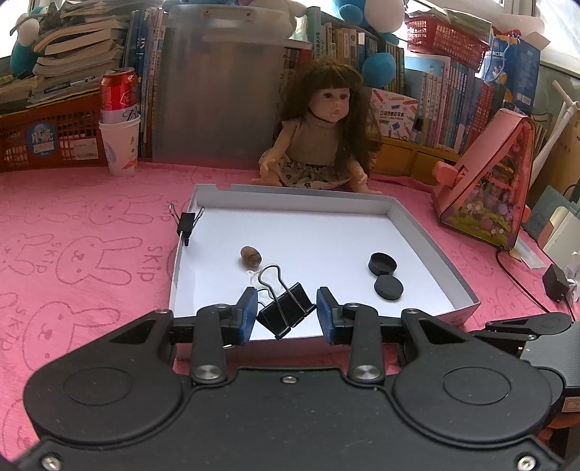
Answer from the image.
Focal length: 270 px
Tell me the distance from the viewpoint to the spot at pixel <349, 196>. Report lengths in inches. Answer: 15.3 inches
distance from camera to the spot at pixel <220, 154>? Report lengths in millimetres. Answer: 470 millimetres
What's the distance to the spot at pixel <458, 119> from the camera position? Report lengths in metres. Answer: 0.543 metres
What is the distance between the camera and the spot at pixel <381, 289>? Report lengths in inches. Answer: 10.6 inches
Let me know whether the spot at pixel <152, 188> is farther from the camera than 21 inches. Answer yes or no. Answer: no
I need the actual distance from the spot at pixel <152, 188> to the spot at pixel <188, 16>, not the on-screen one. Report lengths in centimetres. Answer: 31.9 centimetres
